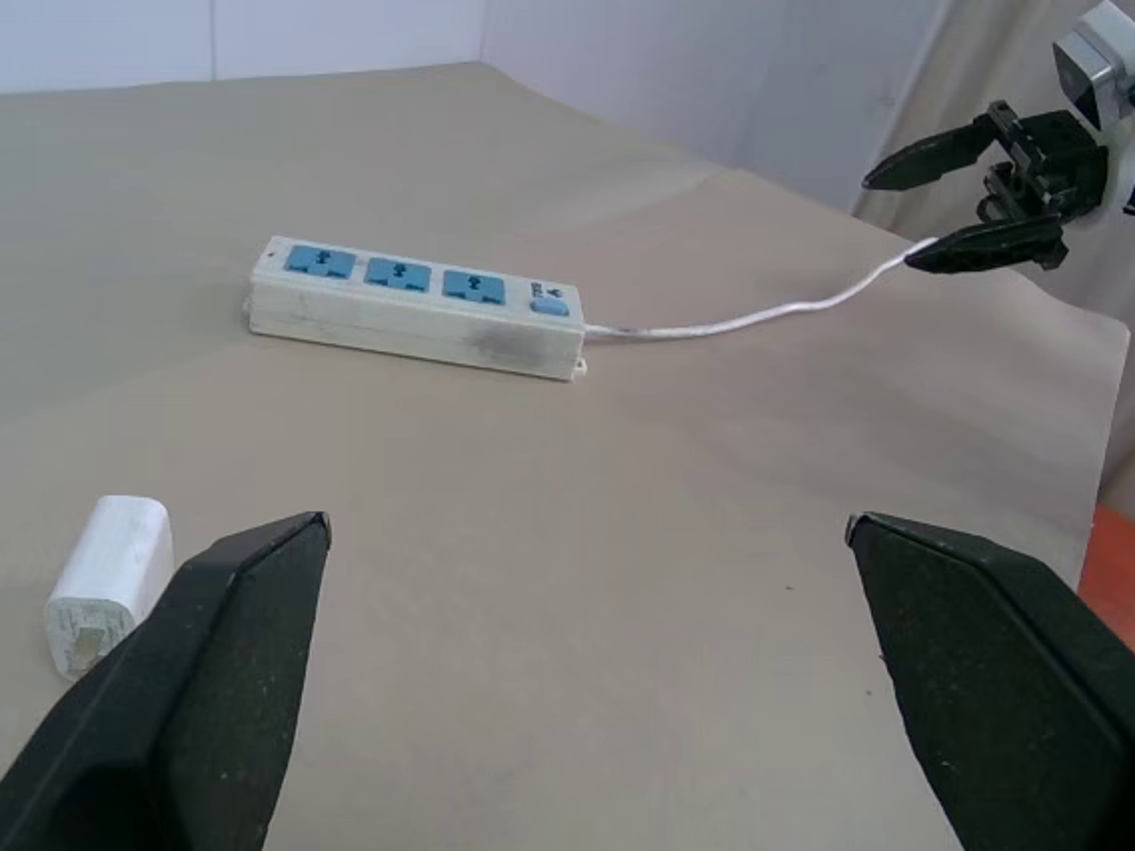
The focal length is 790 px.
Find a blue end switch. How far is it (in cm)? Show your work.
Pixel: (474, 288)
Edge pixels: (445, 283), (504, 292)
Apparent size = √((504 - 445)² + (292 - 283)²) = 60 px
Physical size ≈ 3.1 cm
Distance from the camera = focal length · physical size / apparent size = 790 · 3.1 / 60 = 40.8 cm
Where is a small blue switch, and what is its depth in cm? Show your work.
Pixel: (314, 260)
Edge pixels: (289, 257), (352, 267)
Apparent size = √((352 - 289)² + (267 - 257)²) = 64 px
Physical size ≈ 3.2 cm
Distance from the camera = focal length · physical size / apparent size = 790 · 3.2 / 64 = 39.5 cm
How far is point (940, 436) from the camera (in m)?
0.442
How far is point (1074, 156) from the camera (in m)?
0.425
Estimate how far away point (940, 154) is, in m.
0.474
